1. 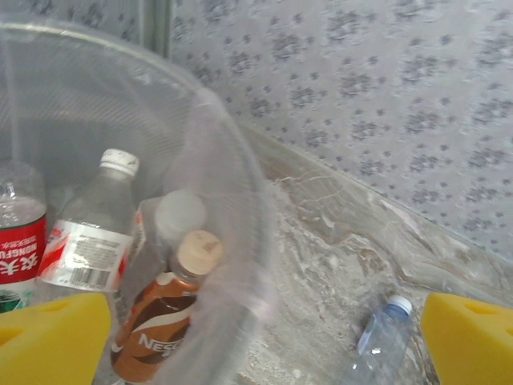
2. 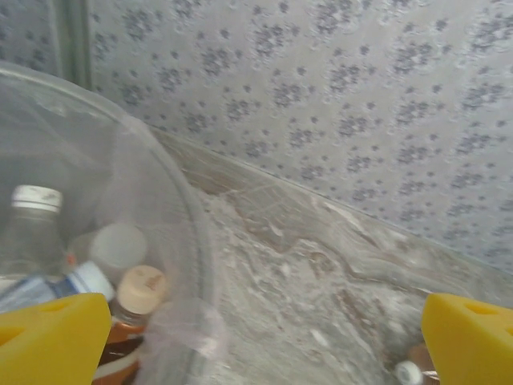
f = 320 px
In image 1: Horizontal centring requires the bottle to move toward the right.
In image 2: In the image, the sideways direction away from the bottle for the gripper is right.
